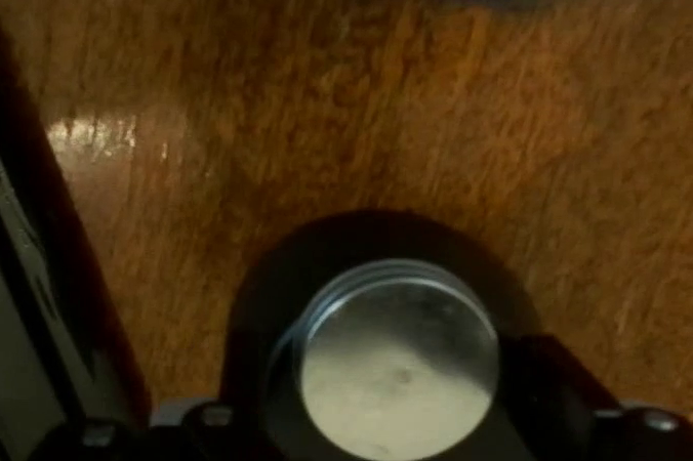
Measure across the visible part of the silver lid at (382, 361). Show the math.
Actual size ≈ 4.3 cm
Endpoints: (295, 361), (498, 361)
Size in pixels = 498 − 295 = 203 px
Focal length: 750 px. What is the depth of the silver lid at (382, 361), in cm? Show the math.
Depth = focal length × actual size ÷ size in pixels = 750 × 4.3 ÷ 203 = 15.9 cm
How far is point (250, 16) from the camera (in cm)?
18.2
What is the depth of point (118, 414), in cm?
20.5
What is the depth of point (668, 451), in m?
0.112
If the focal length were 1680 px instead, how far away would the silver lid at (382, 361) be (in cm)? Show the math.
Depth = focal length × actual size ÷ size in pixels = 1680 × 4.3 ÷ 203 = 35.6 cm
